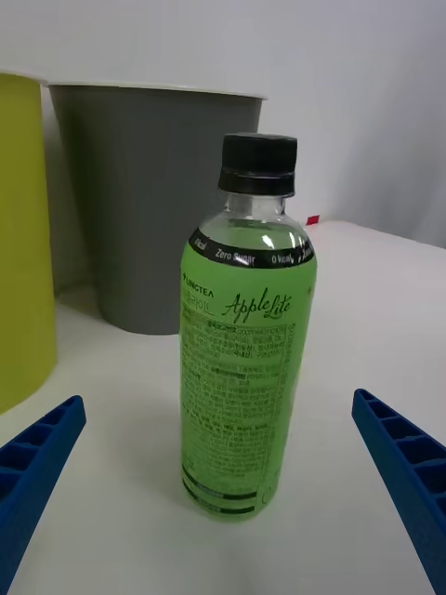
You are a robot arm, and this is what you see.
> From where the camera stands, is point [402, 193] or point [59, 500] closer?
Point [59, 500].
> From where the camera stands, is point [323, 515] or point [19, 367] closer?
Point [323, 515].
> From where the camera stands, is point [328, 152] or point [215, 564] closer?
Point [215, 564].
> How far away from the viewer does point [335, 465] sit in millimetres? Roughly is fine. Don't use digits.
Two hundred fifty millimetres.
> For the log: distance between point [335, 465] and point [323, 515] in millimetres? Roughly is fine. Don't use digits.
Forty-one millimetres.
